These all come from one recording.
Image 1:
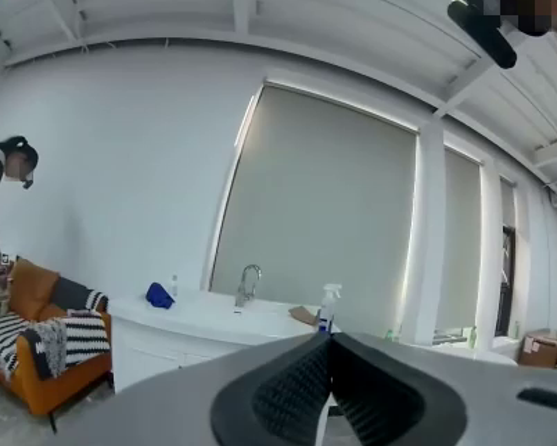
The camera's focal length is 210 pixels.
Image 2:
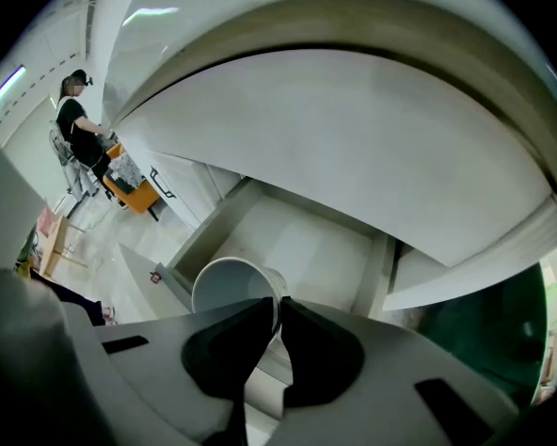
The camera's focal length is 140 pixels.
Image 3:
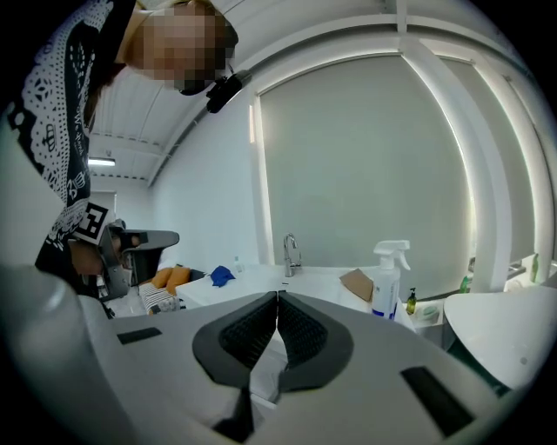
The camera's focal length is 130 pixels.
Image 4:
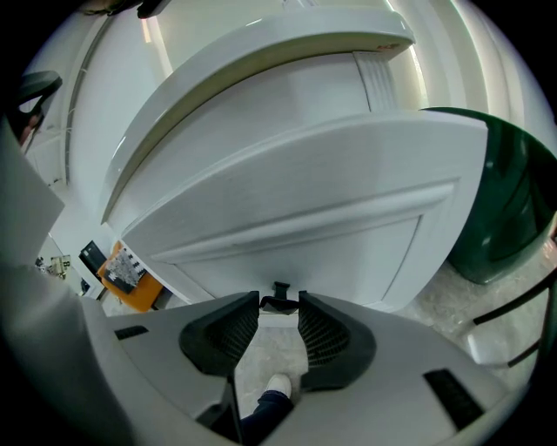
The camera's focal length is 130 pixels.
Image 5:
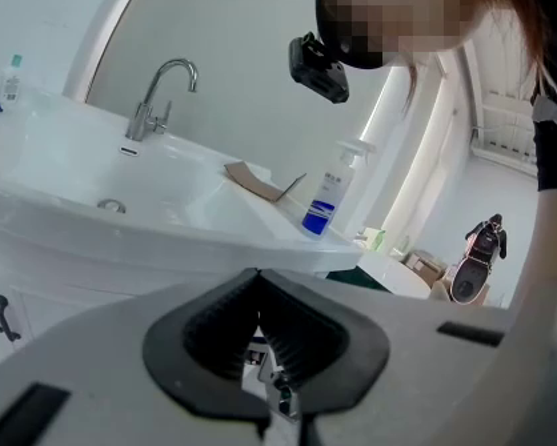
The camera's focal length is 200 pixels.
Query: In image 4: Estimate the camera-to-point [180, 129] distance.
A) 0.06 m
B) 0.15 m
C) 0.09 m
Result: B
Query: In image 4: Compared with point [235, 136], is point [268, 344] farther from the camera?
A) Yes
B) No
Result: A
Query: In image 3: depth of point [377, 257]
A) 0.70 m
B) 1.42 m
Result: A
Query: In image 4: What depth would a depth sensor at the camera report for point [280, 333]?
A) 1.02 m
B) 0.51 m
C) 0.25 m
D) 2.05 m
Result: B
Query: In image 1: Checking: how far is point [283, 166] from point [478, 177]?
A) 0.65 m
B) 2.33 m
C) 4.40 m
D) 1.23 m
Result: B
